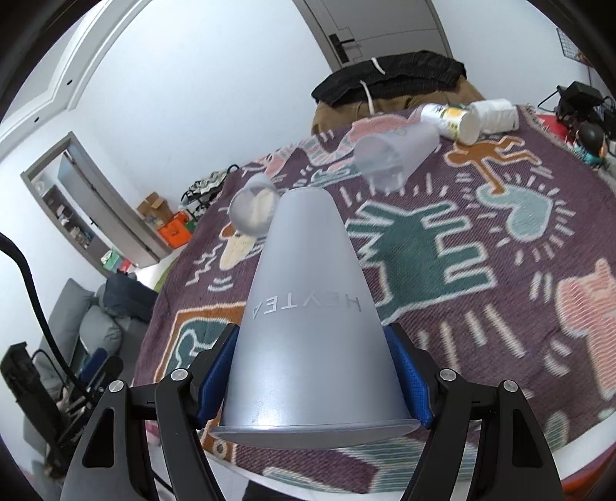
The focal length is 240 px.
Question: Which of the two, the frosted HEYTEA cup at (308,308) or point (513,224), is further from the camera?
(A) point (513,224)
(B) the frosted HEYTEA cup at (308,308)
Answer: (A)

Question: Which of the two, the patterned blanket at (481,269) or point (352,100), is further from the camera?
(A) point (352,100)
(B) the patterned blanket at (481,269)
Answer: (A)

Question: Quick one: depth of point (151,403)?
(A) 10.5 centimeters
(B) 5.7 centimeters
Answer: (B)

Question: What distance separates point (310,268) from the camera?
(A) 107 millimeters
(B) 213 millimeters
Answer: (A)

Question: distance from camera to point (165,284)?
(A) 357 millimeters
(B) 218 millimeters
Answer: (A)

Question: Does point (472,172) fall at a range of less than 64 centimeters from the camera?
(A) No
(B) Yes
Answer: (B)

